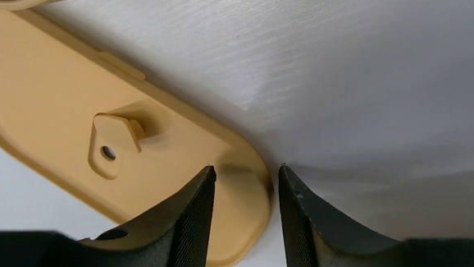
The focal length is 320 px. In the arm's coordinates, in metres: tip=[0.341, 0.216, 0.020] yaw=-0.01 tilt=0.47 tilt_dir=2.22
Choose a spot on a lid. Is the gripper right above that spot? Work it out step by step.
Lid: pixel (80, 116)
Spot straight below the gripper: (245, 171)
Gap right in the picture ~ -0.093 m
Gap up in the picture ~ 0.013 m
Picture right, in the arm's axes = (cos(yaw), sin(yaw)) = (cos(-0.01), sin(-0.01)) = (1.000, -0.010)
Picture up, in the arm's axes = (-sin(yaw), cos(yaw)) = (0.010, 1.000)
Move = gap right * picture right + gap up * picture up = -0.093 * (1.000, -0.010) + 0.013 * (0.010, 1.000) = (-0.093, 0.014) m
Goal = tip + move = (0.341, 0.216) + (-0.093, 0.014) = (0.248, 0.230) m
Length of the move = sqrt((-0.093)**2 + 0.014**2) = 0.094 m
Lined up (within 0.02 m)? 0.094 >= 0.02, so no
